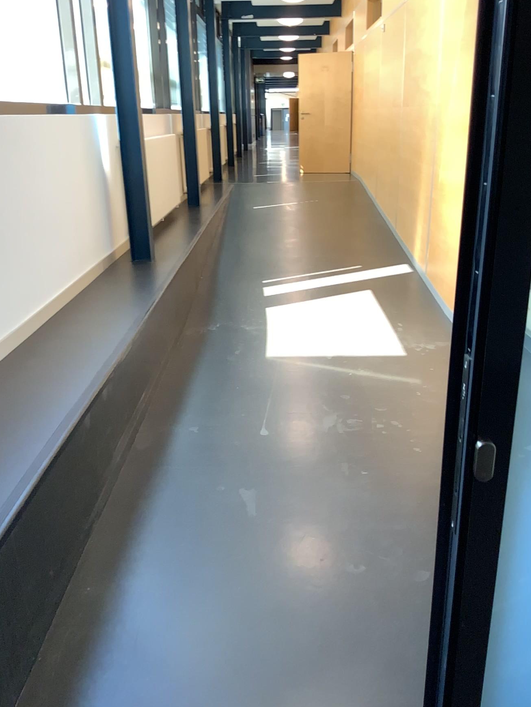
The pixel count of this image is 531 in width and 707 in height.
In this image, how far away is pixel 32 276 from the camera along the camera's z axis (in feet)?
10.8

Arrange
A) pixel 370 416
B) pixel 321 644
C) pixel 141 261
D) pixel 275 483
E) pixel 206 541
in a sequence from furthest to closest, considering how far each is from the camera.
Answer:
pixel 141 261 > pixel 370 416 > pixel 275 483 > pixel 206 541 > pixel 321 644

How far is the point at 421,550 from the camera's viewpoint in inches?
93.2

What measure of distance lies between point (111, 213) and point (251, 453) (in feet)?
8.08

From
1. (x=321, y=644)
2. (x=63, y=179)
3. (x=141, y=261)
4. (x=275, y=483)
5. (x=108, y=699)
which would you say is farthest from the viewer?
(x=141, y=261)

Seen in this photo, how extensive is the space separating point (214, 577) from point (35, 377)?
1142 mm

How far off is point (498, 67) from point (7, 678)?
6.03 ft

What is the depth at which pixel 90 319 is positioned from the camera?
352cm

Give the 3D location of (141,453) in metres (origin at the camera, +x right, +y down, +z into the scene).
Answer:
(-0.59, 0.48, 3.09)

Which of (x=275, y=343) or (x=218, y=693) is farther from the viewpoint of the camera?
(x=275, y=343)

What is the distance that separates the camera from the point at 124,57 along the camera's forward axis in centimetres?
450

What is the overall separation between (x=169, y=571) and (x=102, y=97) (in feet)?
11.3

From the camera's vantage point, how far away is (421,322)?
479 cm

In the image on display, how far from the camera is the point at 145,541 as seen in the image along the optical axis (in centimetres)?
245

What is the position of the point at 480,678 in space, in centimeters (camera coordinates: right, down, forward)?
(40, 60, 121)

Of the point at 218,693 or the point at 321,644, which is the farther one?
the point at 321,644

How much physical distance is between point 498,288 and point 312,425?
2435mm

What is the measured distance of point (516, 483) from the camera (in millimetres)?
1078

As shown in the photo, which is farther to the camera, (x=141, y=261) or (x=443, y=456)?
(x=141, y=261)

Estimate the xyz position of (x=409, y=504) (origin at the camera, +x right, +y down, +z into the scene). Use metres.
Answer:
(0.59, 0.62, 2.65)

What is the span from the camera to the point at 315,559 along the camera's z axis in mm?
2335

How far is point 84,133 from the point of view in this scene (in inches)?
166

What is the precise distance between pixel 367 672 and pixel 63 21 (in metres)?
4.04
